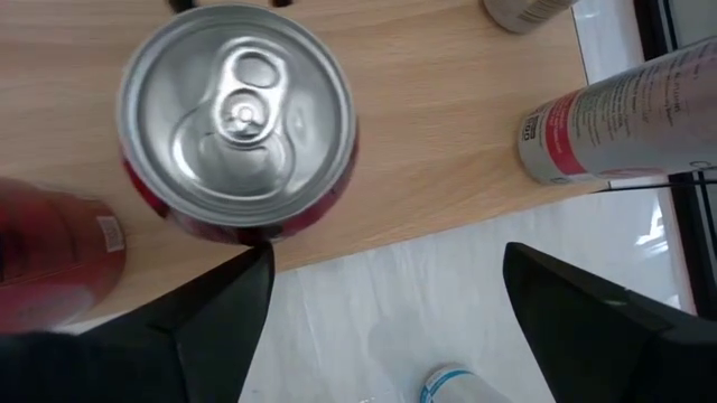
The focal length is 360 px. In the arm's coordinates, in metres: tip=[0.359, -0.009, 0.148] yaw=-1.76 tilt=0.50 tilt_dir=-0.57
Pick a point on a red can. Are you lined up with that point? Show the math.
Red can: at (61, 231)
Going straight down, the gripper lands at: (338, 250)
Offset right in the picture ≈ -0.112 m
Offset up in the picture ≈ 0.009 m
Picture right, in the arm's axes = (cos(yaw), sin(yaw)) = (cos(-1.76), sin(-1.76)) = (-0.188, -0.982)
Picture up, in the arm's axes = (-sin(yaw), cos(yaw)) = (0.982, -0.188)
Move = offset right × picture right + offset up × picture up = -0.112 × (-0.188, -0.982) + 0.009 × (0.982, -0.188) = (0.030, 0.108) m
New position = tip + move = (0.359, -0.009) + (0.030, 0.108) = (0.389, 0.099) m
Distance to move = √(0.030² + 0.108²) = 0.112 m
Lined up (within 0.02 m)? 0.112 ≥ 0.02, so no
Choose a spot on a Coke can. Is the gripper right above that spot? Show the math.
Coke can: at (238, 116)
Going straight down, the gripper lands at: (338, 250)
Offset right in the picture ≈ -0.042 m
Offset up in the picture ≈ 0.036 m
Picture right, in the arm's axes = (cos(yaw), sin(yaw)) = (cos(-1.76), sin(-1.76)) = (-0.188, -0.982)
Picture up, in the arm's axes = (-sin(yaw), cos(yaw)) = (0.982, -0.188)
Move = offset right × picture right + offset up × picture up = -0.042 × (-0.188, -0.982) + 0.036 × (0.982, -0.188) = (0.043, 0.034) m
New position = tip + move = (0.359, -0.009) + (0.043, 0.034) = (0.402, 0.025) m
Distance to move = √(0.043² + 0.034²) = 0.055 m
Lined up (within 0.02 m)? 0.055 ≥ 0.02, so no
